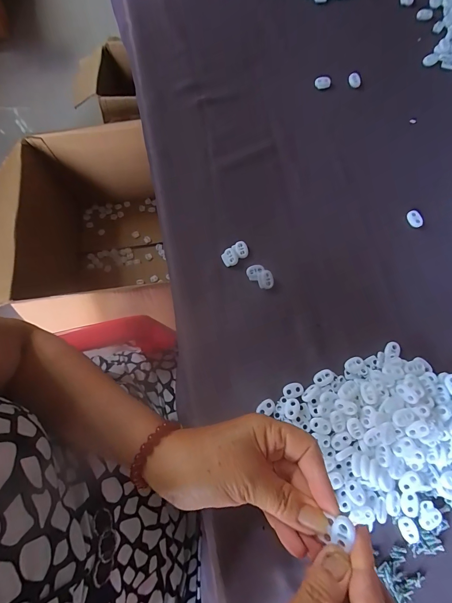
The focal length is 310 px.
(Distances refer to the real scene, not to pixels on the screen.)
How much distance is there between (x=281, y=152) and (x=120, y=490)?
1.497ft

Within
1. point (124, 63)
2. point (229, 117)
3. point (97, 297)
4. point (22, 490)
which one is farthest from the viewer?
point (124, 63)

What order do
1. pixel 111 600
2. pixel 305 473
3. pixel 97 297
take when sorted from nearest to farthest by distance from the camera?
pixel 305 473 < pixel 111 600 < pixel 97 297

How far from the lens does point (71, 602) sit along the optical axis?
20.7 cm

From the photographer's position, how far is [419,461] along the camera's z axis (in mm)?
303

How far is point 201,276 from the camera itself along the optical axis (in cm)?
39.3

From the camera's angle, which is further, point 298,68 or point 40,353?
point 298,68

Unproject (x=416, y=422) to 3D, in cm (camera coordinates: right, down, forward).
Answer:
(19.0, 12.0, 30.7)

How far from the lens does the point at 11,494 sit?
190mm

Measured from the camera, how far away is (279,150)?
433 millimetres

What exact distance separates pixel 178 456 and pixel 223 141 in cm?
39.7

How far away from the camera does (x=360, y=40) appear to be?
18.75 inches

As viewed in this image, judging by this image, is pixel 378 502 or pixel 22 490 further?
pixel 378 502

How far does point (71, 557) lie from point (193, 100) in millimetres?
536

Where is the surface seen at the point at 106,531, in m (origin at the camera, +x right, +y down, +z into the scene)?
(-0.106, 0.203, 0.272)

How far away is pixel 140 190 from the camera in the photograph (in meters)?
1.000

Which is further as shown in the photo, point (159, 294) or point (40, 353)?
point (159, 294)

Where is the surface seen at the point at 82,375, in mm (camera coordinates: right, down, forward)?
(-131, 68, 281)

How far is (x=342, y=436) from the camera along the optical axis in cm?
32.2

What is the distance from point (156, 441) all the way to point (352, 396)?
0.206 m

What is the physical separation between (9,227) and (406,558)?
120.1cm

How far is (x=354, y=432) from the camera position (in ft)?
1.049

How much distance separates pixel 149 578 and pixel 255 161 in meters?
0.505
